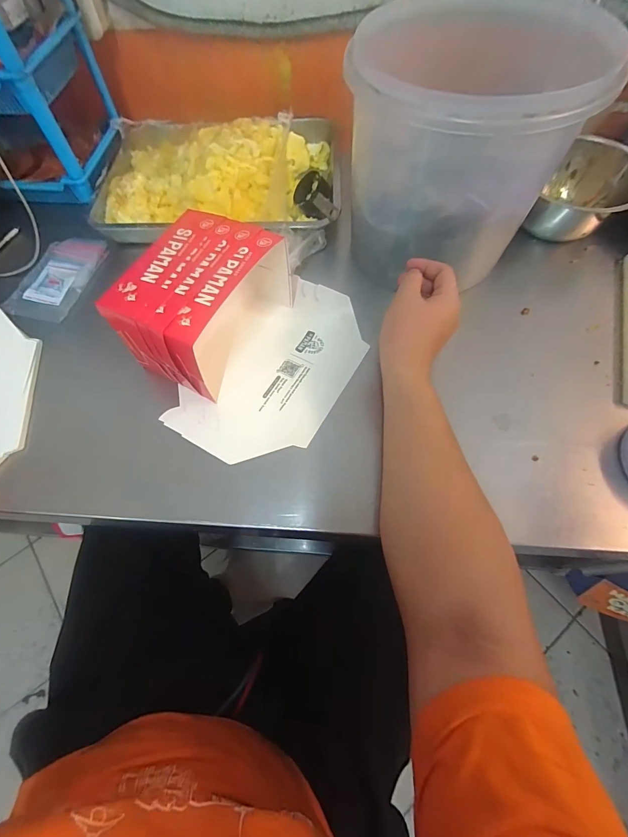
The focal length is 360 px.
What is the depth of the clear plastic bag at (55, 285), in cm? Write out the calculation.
Edge pixels: (91, 239), (28, 318)
True span ≈ 15.6 cm
Apparent span = √((91 − 28)² + (318 − 239)²) = 101 px
Distance from the camera = focal length × true span ÷ apparent span = 360 × 15.6 ÷ 101 = 55.6 cm
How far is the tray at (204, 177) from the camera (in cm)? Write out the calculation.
Edge pixels: (102, 184), (338, 177)
True span ≈ 38.9 cm
Apparent span = √((338 − 102)² + (184 − 177)²) = 236 px
Distance from the camera = focal length × true span ÷ apparent span = 360 × 38.9 ÷ 236 = 59.3 cm
